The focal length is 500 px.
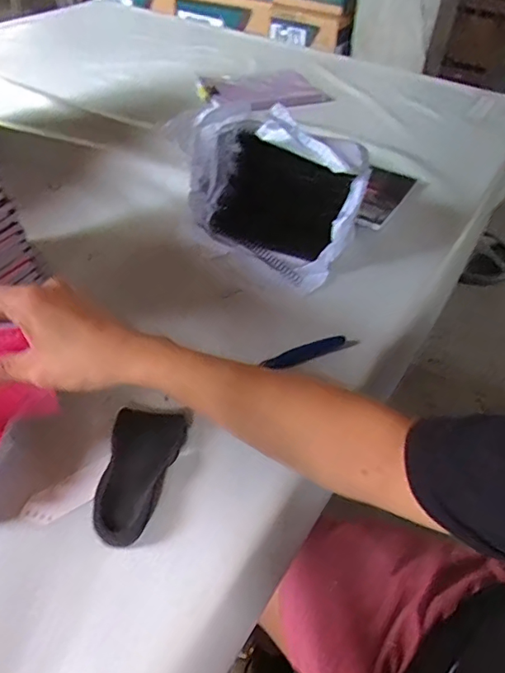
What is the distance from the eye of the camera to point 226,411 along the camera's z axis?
0.34 m

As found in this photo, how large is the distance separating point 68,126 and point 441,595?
0.85 meters

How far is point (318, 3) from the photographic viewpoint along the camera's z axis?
1.54 m

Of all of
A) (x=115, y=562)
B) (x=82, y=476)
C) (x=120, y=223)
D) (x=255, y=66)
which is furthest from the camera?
(x=255, y=66)

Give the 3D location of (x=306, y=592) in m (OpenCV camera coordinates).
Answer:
(0.051, 0.242, 0.474)

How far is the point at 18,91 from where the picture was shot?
36.65 inches

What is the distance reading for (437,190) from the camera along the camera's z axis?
0.80 meters

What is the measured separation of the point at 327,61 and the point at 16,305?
951 millimetres

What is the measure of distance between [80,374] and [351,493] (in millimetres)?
204

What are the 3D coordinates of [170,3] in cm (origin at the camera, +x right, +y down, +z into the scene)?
(-29.8, -121.0, 182.2)

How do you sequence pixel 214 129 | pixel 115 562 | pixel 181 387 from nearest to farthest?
pixel 181 387 < pixel 115 562 < pixel 214 129

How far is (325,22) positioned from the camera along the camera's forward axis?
1617 mm

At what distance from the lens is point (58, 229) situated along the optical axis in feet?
2.34

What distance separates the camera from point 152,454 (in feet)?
1.44

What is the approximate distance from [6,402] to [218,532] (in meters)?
0.19

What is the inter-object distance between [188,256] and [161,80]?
56.8 centimetres

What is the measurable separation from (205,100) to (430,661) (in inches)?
36.01

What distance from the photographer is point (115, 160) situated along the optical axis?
0.74 meters

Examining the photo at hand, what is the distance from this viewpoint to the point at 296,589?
0.48 meters

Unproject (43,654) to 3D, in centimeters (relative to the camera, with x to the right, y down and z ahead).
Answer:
(-13.8, 21.0, 33.1)

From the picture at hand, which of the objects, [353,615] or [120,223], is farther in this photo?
[120,223]

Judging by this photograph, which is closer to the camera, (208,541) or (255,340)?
(208,541)

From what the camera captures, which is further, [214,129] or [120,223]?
[120,223]
